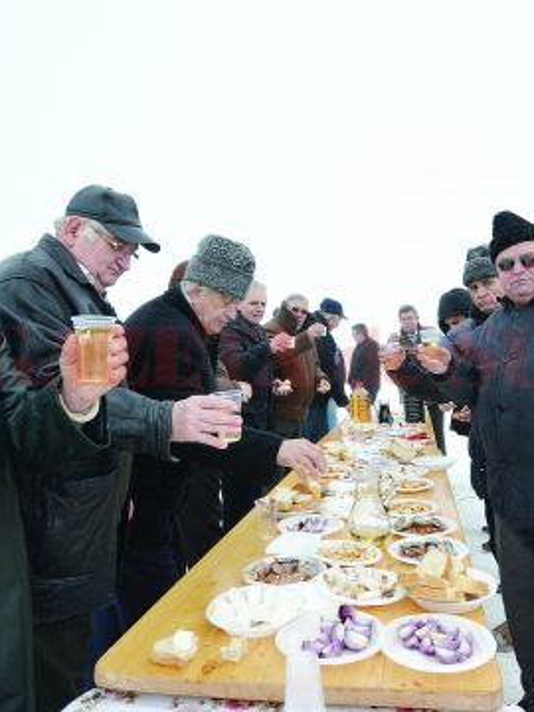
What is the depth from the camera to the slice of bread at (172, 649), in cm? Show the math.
Opposite edges: (151, 647), (199, 647)
Physical size parallel to the image plane ≈ 13.2 cm
Size in pixels = 199 - 151 = 48 px
Focal length ≈ 540 px
Depth = focal length · physical size / size in pixels = 540 · 13.2 / 48 = 148.5 cm
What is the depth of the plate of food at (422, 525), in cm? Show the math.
Opposite edges: (392, 528), (451, 524)
Physical size parallel to the image plane ≈ 29.4 cm
Size in pixels = √((451 - 392)² + (528 - 524)²) = 59 px
Depth = focal length · physical size / size in pixels = 540 · 29.4 / 59 = 269.1 cm
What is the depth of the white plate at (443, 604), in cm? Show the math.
Opposite edges: (419, 606), (495, 579)
Physical size parallel to the image plane ≈ 26.8 cm
Size in pixels = √((495 - 419)² + (606 - 579)²) = 81 px
Depth = focal length · physical size / size in pixels = 540 · 26.8 / 81 = 178.7 cm
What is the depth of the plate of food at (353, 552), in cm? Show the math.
Opposite edges: (316, 552), (381, 552)
Physical size parallel to the image plane ≈ 27.6 cm
Size in pixels = 381 - 316 = 65 px
Depth = focal length · physical size / size in pixels = 540 · 27.6 / 65 = 229.3 cm
